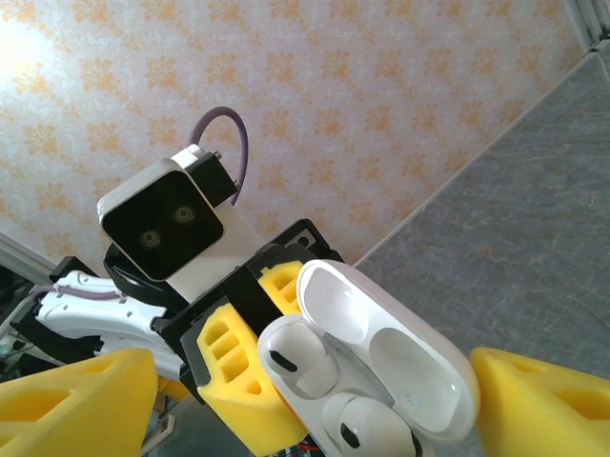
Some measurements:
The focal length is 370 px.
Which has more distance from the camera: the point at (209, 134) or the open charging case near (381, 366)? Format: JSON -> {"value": "point at (209, 134)"}
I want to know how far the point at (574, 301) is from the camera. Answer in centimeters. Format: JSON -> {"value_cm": 40.1}
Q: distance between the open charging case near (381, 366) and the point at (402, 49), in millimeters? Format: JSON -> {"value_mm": 664}
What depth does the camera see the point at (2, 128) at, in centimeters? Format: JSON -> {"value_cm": 56.9}
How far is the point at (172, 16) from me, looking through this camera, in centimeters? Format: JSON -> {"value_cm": 55.7}
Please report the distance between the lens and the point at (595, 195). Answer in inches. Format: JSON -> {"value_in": 18.2}
